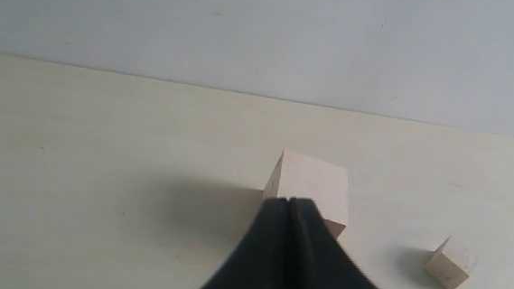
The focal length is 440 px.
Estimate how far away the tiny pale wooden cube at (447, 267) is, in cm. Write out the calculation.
Actual size: about 5.3 cm
Edges: (436, 279), (466, 249)
Apparent size = sqrt((466 - 436)^2 + (279 - 249)^2) = 42 px
Distance from the camera = focal length * actual size / apparent size = 440 * 5.3 / 42 = 55.5 cm
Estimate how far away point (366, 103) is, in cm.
74.2
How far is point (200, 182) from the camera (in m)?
0.529
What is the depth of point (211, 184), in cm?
53.3
